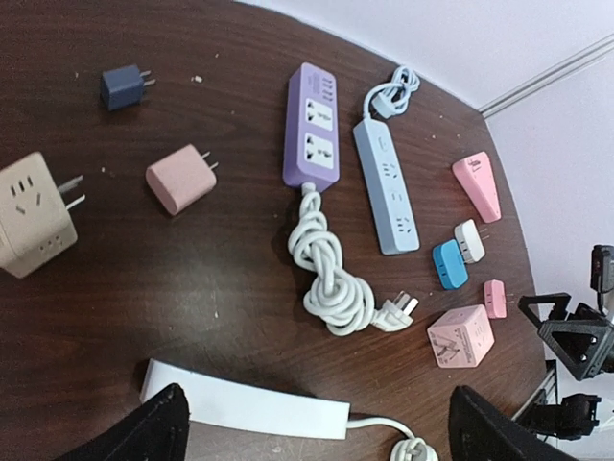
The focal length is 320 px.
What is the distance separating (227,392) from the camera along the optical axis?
0.616ft

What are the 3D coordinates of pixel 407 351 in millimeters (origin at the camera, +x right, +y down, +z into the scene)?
(107, 132, 354)

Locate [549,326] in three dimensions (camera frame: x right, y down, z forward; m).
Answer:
(0.242, 0.089, 0.266)

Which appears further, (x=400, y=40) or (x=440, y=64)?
(x=440, y=64)

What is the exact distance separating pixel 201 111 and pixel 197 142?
1.48 inches

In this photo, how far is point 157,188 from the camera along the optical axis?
233 mm

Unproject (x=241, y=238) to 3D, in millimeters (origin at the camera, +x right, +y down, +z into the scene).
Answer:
(-65, -1, 279)

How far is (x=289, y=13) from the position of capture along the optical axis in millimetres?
419

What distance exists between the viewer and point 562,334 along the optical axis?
0.280m

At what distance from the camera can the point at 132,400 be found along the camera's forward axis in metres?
0.190

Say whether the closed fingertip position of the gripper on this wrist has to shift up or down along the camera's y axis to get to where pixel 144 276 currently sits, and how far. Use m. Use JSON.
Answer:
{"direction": "up", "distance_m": 0.025}

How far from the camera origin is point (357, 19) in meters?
0.464

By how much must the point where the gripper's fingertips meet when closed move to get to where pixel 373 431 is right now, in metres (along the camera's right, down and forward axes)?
(0.060, 0.150, 0.204)

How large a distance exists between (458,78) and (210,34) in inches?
22.93

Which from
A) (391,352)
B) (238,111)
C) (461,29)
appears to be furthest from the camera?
(461,29)

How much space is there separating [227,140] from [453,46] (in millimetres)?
539

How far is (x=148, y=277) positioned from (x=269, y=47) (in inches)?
12.64

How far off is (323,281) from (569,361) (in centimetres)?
27.6

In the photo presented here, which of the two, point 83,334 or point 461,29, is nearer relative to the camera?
point 83,334

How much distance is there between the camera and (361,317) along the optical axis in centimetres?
28.1

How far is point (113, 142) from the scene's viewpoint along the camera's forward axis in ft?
0.761

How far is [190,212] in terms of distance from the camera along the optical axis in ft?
0.847

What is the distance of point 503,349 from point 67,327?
2.025 ft

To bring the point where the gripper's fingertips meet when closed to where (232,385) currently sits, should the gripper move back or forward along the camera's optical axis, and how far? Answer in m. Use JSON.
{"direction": "forward", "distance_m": 0.098}

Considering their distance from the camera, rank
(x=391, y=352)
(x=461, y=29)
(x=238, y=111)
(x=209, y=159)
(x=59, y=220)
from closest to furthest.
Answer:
1. (x=59, y=220)
2. (x=209, y=159)
3. (x=238, y=111)
4. (x=391, y=352)
5. (x=461, y=29)

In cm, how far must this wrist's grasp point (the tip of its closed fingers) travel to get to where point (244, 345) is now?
17.5

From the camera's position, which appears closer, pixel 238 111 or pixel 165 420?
pixel 165 420
